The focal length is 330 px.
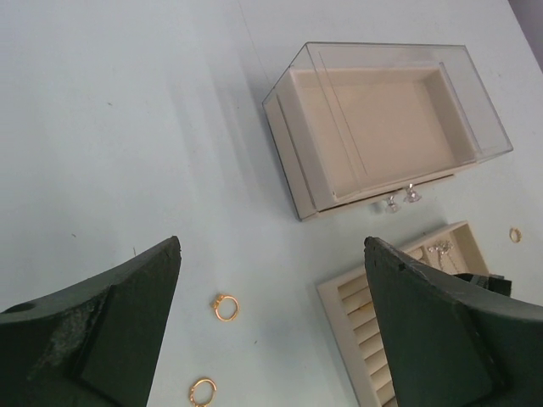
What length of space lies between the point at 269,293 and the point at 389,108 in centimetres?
25.5

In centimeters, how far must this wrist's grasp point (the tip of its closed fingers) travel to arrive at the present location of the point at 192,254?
16.1

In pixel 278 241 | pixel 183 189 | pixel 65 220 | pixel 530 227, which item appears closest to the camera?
pixel 65 220

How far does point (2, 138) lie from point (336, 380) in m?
0.354

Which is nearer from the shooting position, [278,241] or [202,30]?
[278,241]

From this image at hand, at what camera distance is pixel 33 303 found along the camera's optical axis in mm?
79

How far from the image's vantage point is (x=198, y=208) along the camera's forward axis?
1.002 ft

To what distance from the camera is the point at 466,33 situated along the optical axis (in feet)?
1.970

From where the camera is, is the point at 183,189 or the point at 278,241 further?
the point at 278,241

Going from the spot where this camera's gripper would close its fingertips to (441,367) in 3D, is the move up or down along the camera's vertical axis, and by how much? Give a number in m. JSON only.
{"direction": "down", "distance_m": 0.022}

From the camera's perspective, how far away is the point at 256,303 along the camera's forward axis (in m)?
0.304

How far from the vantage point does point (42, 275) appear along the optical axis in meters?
0.242

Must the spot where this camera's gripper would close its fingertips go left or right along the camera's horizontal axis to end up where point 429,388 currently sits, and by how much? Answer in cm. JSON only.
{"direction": "right", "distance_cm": 4.4}

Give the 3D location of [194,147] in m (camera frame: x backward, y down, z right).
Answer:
(-0.320, -0.057, -0.077)

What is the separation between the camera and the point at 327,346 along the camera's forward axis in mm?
323

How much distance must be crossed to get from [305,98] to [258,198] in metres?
0.106

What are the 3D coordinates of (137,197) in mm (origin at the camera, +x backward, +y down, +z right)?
(-285, -7, -118)

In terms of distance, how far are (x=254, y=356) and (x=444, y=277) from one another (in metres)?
0.233

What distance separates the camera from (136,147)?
0.296m

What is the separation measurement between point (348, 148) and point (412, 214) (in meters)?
0.168

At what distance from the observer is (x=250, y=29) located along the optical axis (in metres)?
0.389

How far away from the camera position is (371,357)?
12.76 inches

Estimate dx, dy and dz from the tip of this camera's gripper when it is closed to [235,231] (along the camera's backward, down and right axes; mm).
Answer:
(-165, 7, -35)

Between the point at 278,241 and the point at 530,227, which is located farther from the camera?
the point at 530,227

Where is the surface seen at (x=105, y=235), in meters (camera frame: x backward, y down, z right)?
(-0.267, 0.024, -0.137)

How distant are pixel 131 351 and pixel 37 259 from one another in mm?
196

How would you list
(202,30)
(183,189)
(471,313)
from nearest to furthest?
(471,313)
(183,189)
(202,30)
